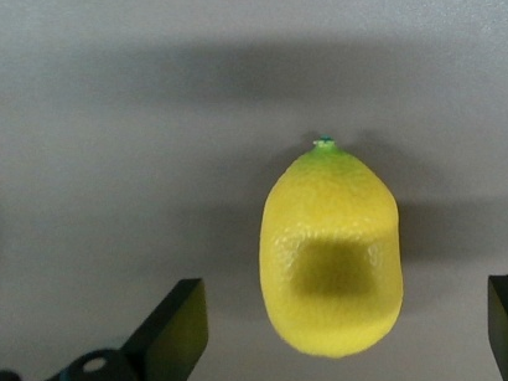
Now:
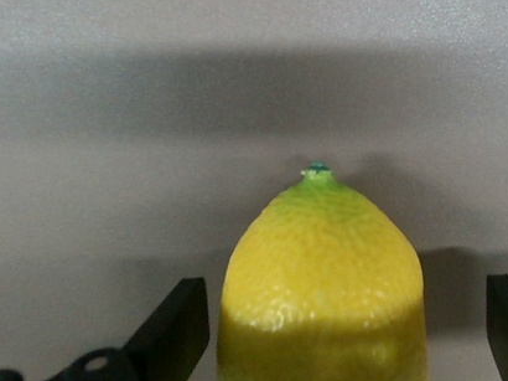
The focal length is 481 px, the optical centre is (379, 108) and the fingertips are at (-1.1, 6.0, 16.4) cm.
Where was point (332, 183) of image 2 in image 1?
[335, 149]
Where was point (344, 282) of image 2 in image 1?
[344, 211]
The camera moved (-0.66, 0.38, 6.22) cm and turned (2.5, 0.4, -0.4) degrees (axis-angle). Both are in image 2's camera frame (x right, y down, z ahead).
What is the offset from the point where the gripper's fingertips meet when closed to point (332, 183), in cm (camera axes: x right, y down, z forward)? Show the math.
In image 1: (335, 149)
Lens distortion: small
Without the rotation = (335, 149) rotated by (-2.5, -0.4, 0.4) degrees = (331, 170)
Shift in y = 170 - 183 = -13 px
Pixels from centre = 170 - 108 = 62 px
Depth = (focal length × move down - pixels from centre × move ahead) / shift = (481 × 0.38 - 62 × 6.22) / (-13) = (182.78 - 385.64) / (-13) = -202.86 / (-13) = 15.6 cm
Right of the camera = (x - centre x) × depth / focal length = (332 - 379) × 15.6 / 481 = -1.5 cm
Down from the camera = (y - centre y) × depth / focal length = (183 - 108) × 15.6 / 481 = 2.4 cm
From the fingertips = (right, down, depth) - fingertips = (-1.5, 2.4, 15.6) - (-1.1, 6.0, 16.4) = (-0.4, -3.6, -0.8) cm
Between the fingers? no
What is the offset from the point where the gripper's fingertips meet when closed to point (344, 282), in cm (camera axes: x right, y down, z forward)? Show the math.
In image 1: (344, 211)
Lens distortion: small
Without the rotation = (344, 211) rotated by (-2.5, -0.4, 0.4) degrees = (339, 233)
Shift in y = 233 - 282 = -49 px
Pixels from centre = 233 - 108 = 125 px
Depth = (focal length × move down - pixels from centre × move ahead) / shift = (481 × 0.38 - 125 × 6.22) / (-49) = (182.78 - 777.5) / (-49) = -594.72 / (-49) = 12.1 cm
Right of the camera = (x - centre x) × depth / focal length = (344 - 379) × 12.1 / 481 = -0.9 cm
Down from the camera = (y - centre y) × depth / focal length = (282 - 108) × 12.1 / 481 = 4.4 cm
From the fingertips = (right, down, depth) - fingertips = (-0.9, 4.4, 12.1) - (-1.1, 6.0, 16.4) = (0.2, -1.6, -4.3) cm
Between the fingers? no
